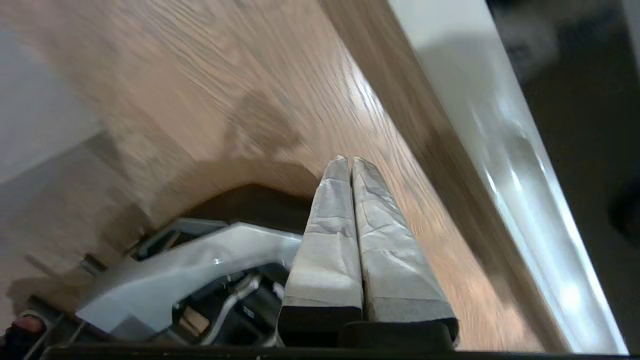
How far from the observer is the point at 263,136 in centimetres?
76.5

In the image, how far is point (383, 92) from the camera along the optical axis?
696 millimetres

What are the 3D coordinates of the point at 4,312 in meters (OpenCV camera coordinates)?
(-1.158, 0.464, 1.179)

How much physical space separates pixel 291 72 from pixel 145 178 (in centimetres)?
48.3

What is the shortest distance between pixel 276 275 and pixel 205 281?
14.2 cm

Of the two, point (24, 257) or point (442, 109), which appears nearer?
point (442, 109)

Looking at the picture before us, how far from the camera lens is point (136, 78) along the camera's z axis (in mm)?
721

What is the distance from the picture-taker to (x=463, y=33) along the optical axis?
2.072 ft

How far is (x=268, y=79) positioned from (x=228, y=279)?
0.441m

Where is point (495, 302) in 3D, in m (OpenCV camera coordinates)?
(0.523, 0.353, 0.971)

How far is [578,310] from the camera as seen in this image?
96.5cm

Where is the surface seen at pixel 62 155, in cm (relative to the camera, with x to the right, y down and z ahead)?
(-54.9, -6.2, 68.1)

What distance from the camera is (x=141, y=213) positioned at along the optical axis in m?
0.907

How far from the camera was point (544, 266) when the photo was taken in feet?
2.940

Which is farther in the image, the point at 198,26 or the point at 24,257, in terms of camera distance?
the point at 24,257

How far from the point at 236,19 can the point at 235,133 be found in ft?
0.797

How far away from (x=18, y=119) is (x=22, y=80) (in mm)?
104

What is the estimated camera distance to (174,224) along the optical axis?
0.631 m

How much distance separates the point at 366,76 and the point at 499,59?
26.6 centimetres

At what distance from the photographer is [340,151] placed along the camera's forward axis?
29.84 inches
